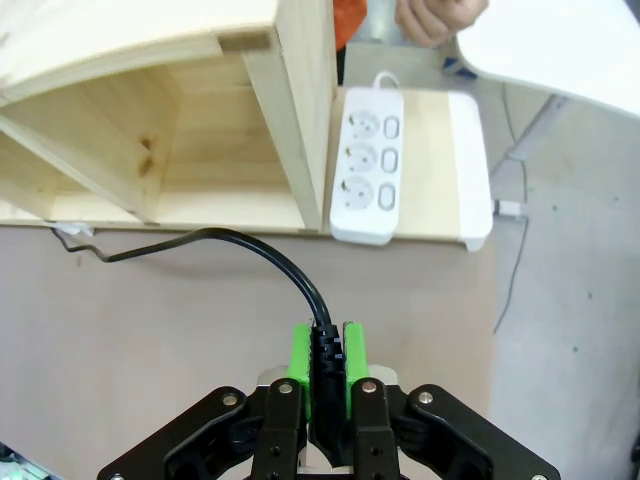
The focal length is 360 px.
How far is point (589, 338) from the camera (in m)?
1.190
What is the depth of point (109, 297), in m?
0.451
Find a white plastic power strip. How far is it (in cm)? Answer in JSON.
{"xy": [365, 197], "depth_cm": 36.3}
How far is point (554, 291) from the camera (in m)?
1.252
